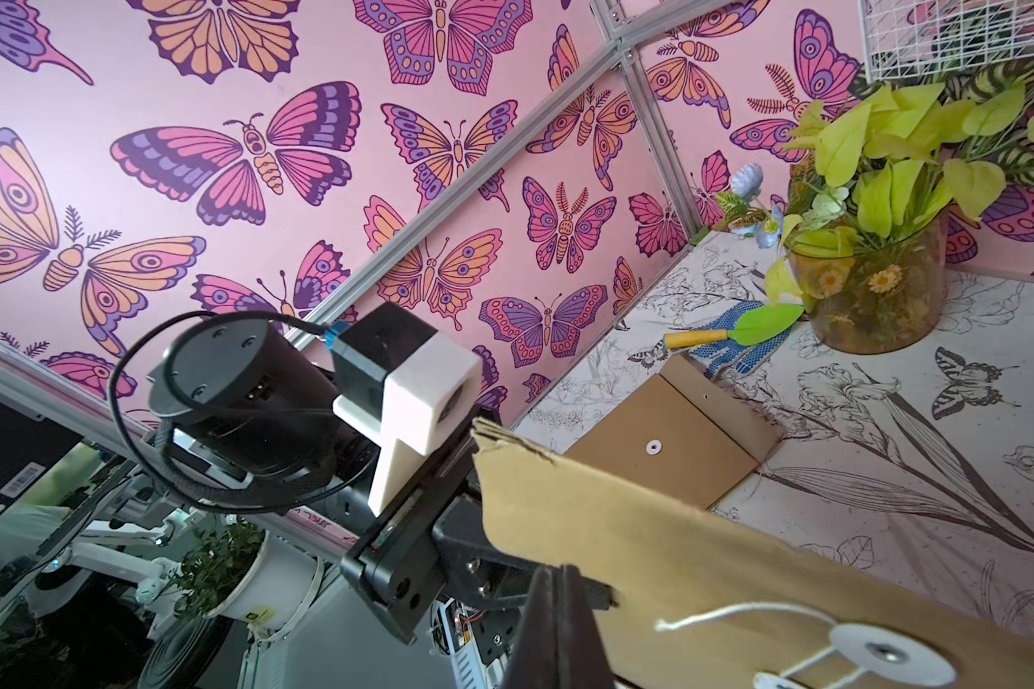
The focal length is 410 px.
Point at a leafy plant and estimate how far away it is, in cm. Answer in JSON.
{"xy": [214, 566], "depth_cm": 75.0}
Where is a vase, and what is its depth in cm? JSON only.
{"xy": [871, 295], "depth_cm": 47.9}
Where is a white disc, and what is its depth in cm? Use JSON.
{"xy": [876, 647], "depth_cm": 10.2}
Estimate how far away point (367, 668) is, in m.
0.669
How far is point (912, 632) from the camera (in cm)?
9.5
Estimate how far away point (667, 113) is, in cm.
81.1
